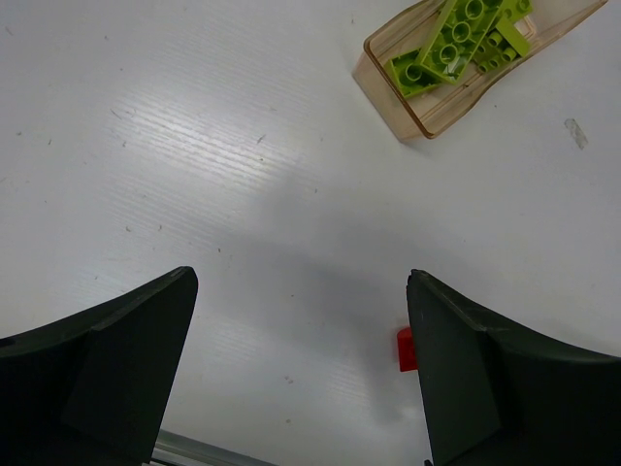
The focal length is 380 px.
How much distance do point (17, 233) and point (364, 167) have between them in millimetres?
289

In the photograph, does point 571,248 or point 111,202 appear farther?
point 571,248

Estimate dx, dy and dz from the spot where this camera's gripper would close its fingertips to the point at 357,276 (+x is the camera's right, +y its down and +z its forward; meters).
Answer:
(0.047, 0.018, 0.184)

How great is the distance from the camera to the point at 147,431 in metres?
0.110

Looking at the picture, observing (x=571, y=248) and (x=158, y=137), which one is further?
(x=571, y=248)

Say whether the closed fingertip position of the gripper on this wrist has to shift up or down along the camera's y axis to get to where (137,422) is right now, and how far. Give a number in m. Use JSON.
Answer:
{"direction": "down", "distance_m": 0.035}

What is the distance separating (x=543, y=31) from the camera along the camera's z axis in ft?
1.050

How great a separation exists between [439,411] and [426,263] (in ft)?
0.796

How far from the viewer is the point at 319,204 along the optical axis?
0.323m

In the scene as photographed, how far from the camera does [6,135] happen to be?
29.5 centimetres

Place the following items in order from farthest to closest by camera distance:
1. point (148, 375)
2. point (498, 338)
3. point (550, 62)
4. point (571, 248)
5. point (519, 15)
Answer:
point (571, 248), point (550, 62), point (519, 15), point (148, 375), point (498, 338)

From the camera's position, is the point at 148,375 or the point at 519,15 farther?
the point at 519,15

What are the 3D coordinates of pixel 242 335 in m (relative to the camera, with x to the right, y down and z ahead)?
(-0.060, 0.086, 0.332)

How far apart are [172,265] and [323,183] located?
14.4 cm

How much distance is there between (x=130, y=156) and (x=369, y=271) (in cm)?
22.0

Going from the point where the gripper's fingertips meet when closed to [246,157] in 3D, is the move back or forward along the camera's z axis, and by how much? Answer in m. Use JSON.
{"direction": "forward", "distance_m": 0.164}

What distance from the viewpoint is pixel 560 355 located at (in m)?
0.066

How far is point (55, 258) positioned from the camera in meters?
0.311

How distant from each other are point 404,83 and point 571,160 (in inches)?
6.79

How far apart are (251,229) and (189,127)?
9.6 cm

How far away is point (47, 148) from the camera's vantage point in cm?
29.9

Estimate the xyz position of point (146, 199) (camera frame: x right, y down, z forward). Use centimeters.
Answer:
(-13.4, -3.0, 31.0)

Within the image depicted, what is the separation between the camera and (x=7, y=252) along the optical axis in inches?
12.08

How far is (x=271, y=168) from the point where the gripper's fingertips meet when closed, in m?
0.184

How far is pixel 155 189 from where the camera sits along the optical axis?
0.310 meters

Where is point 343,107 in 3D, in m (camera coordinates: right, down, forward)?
(0.027, -0.107, 0.315)

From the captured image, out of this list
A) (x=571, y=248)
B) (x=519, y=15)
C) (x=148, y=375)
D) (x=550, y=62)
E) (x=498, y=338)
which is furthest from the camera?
(x=571, y=248)
